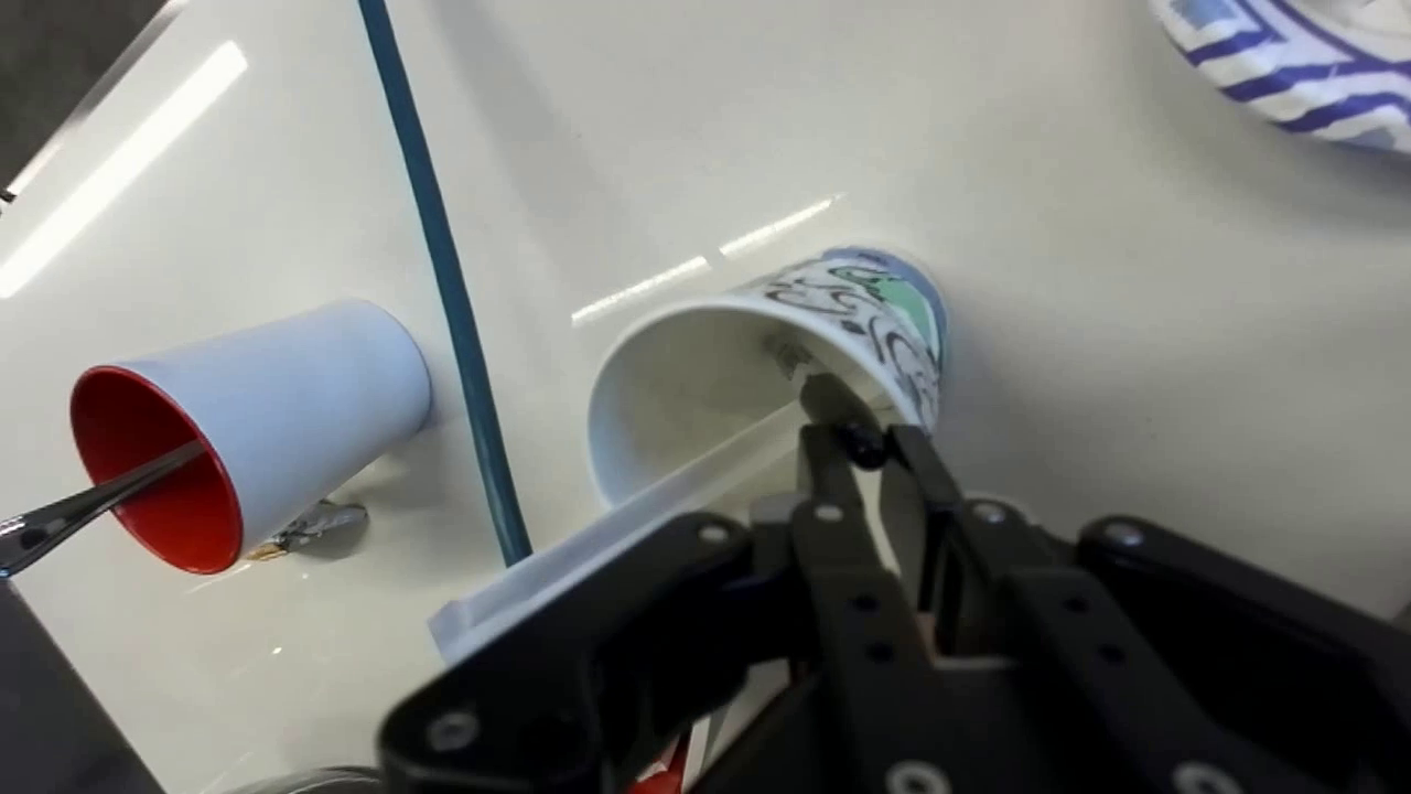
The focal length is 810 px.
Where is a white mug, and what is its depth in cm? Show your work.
Location: (320, 374)
Edge pixels: (232, 333), (284, 529)
Span in the image = sqrt((284 - 232)^2 + (529 - 333)^2) = 203 px
True span ≈ 8.1 cm
Depth = focal length * true span / span in the image = 810 * 8.1 / 203 = 32.3 cm
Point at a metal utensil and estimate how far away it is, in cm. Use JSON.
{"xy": [94, 501], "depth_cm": 32.5}
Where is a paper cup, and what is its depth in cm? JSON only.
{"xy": [887, 320], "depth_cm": 19.4}
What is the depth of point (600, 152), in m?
0.302
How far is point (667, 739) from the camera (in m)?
0.112
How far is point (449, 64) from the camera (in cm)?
31.2
